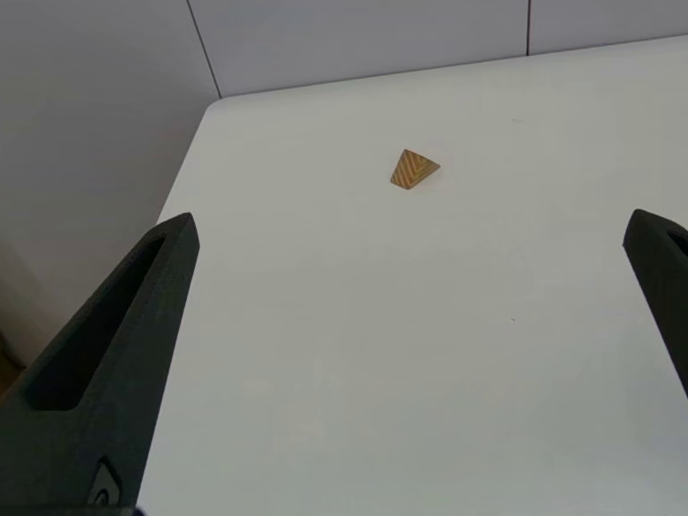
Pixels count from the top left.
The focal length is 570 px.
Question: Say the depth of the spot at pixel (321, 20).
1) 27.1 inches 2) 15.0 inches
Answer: 1) 27.1 inches

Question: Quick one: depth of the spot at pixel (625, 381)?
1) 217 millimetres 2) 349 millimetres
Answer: 2) 349 millimetres

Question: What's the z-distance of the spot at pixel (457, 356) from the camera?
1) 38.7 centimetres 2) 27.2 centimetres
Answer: 1) 38.7 centimetres

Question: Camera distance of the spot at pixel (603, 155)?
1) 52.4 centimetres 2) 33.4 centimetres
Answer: 1) 52.4 centimetres

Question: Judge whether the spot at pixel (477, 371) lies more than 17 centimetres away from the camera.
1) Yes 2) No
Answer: 1) Yes

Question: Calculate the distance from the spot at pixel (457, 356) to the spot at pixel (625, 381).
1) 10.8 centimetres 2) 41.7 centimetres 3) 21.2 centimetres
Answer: 1) 10.8 centimetres

